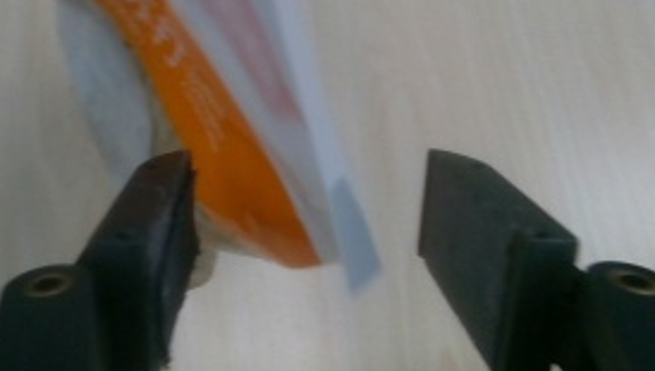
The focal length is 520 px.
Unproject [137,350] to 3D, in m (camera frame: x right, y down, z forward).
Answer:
(-0.026, 0.023, 0.069)

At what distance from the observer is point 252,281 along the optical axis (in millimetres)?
274

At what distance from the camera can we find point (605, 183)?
14.67 inches

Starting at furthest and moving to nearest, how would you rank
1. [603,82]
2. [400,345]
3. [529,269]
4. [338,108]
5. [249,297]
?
[603,82] > [338,108] > [400,345] > [249,297] > [529,269]

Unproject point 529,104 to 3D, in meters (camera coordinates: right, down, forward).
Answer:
(0.134, -0.055, 0.367)

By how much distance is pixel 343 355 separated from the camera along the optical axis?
282 mm

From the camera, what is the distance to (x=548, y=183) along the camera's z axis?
0.36 meters

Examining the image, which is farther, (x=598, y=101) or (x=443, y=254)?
(x=598, y=101)

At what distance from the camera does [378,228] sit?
0.31 m

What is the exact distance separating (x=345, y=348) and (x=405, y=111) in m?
0.15

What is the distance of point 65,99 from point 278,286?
0.495 feet

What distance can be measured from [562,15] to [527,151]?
4.70 inches

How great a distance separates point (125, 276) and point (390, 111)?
275 mm

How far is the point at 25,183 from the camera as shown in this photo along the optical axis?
0.24m

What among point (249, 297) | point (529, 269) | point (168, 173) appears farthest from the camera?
point (249, 297)

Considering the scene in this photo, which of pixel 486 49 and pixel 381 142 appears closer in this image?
pixel 381 142

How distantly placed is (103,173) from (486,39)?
267 mm

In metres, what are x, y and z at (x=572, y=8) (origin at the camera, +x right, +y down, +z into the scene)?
(0.181, -0.132, 0.404)

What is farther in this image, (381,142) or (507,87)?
(507,87)

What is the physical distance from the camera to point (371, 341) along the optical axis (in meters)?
0.29

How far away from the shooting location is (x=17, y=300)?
0.06 metres

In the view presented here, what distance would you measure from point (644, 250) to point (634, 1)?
7.77 inches

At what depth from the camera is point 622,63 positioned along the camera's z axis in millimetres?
406
